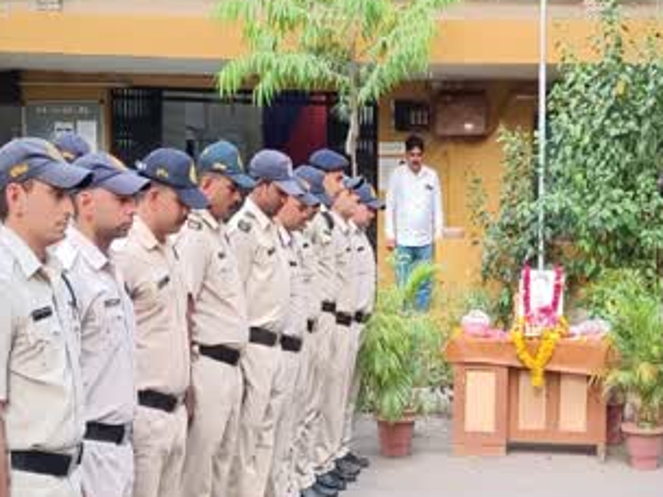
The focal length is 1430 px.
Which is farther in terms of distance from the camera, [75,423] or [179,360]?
[179,360]

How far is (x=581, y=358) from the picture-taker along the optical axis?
32.9 ft

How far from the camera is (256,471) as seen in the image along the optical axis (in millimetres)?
7086

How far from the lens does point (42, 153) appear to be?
13.5 feet

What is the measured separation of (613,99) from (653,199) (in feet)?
2.99

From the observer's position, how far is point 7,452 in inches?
154

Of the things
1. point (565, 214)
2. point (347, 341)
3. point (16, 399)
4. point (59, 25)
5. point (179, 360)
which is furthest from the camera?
point (59, 25)

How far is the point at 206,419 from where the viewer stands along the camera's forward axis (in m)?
6.16

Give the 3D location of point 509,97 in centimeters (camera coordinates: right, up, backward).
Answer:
(188, 160, -1519)

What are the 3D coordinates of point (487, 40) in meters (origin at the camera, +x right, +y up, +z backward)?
(1.49, 1.97, -13.71)

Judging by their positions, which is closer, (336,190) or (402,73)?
(336,190)

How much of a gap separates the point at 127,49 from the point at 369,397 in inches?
207

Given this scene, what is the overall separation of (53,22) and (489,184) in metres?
4.65

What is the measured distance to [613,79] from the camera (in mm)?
12011

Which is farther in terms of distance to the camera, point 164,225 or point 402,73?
point 402,73

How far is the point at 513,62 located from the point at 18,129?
566 cm

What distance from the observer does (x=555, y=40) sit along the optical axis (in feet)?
44.5

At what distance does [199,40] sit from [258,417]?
7.59 meters

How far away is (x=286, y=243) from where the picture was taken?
298 inches

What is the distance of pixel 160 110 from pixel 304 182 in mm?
8202

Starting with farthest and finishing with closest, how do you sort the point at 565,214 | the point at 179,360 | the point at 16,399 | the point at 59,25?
the point at 59,25 → the point at 565,214 → the point at 179,360 → the point at 16,399

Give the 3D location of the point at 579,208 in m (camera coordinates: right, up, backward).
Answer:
(2.03, 0.33, -11.66)

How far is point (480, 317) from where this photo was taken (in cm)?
1055
